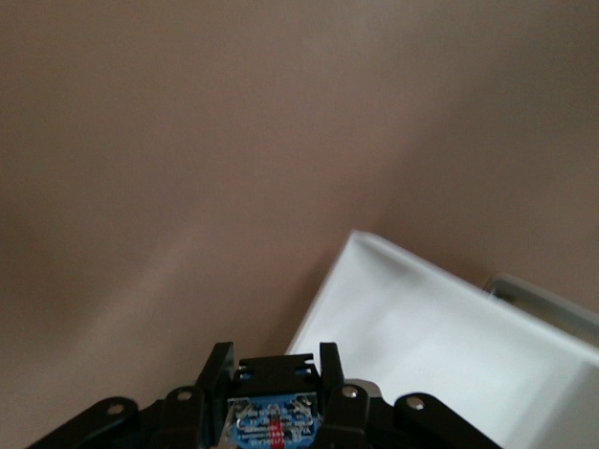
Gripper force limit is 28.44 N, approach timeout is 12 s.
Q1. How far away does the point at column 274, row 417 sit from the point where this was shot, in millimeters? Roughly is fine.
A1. roughly 129 mm

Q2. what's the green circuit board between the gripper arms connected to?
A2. The board there is blue, not green, and I can't see what it's connected to.

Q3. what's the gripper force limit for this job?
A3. 28.44 N

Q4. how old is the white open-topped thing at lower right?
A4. Can't tell its age from a photo.

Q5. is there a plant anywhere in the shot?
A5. No, no plant in view.

